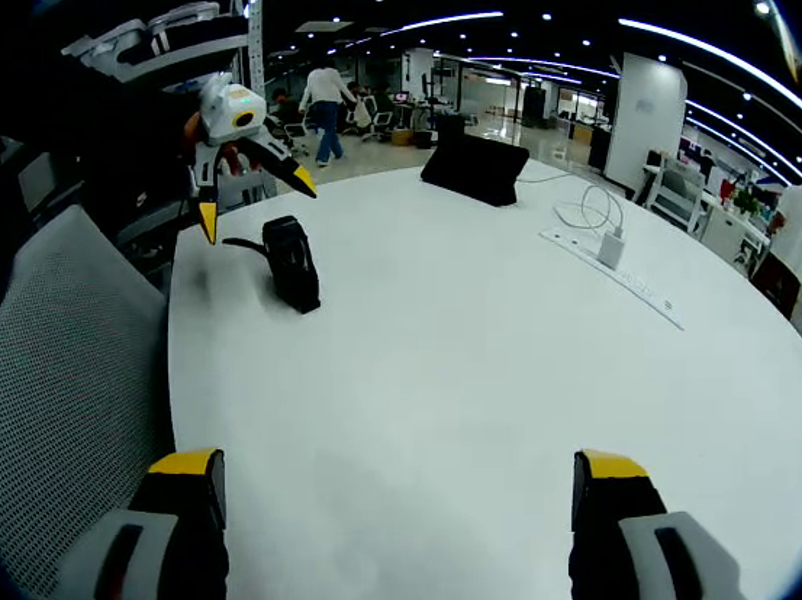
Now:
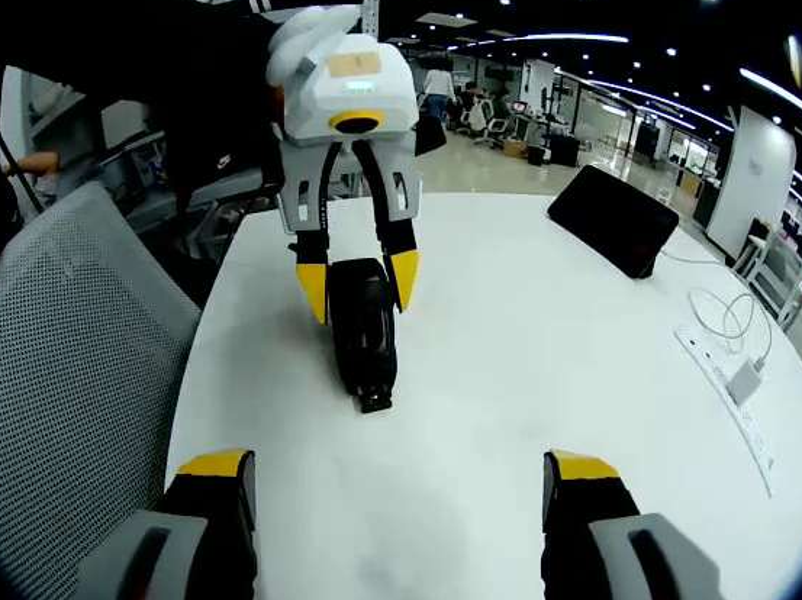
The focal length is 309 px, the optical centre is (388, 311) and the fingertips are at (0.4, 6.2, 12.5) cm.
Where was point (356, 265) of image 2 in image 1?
[278, 222]
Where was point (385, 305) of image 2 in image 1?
[301, 236]
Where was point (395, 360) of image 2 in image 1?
[315, 275]
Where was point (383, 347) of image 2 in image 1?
[305, 264]
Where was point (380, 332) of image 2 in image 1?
[302, 252]
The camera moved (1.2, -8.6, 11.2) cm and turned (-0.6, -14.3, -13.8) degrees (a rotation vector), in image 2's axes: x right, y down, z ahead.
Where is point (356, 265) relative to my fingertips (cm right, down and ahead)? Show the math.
In image 1: (278, 222)
Lens distortion: too large to triangulate
Estimated depth ≈ 21.3 cm
Right of the camera = (x − centre x) × depth ÷ focal length = (356 − 388) × 21.3 ÷ 309 = -2.2 cm
Down from the camera = (y − centre y) × depth ÷ focal length = (265 − 311) × 21.3 ÷ 309 = -3.2 cm
Offset = (right, down, depth) − fingertips = (-2.2, -3.2, 21.3) − (0.4, 6.2, 12.5) = (-2.6, -9.4, 8.8) cm
Would the fingertips close on that exact spot? no
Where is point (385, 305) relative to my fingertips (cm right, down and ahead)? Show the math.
In image 1: (301, 236)
Lens distortion: too large to triangulate
Estimated depth ≈ 20.2 cm
Right of the camera = (x − centre x) × depth ÷ focal length = (385 − 388) × 20.2 ÷ 309 = -0.2 cm
Down from the camera = (y − centre y) × depth ÷ focal length = (305 − 311) × 20.2 ÷ 309 = -0.4 cm
Offset = (right, down, depth) − fingertips = (-0.2, -0.4, 20.2) − (0.4, 6.2, 12.5) = (-0.6, -6.6, 7.7) cm
Would the fingertips close on that exact spot? no
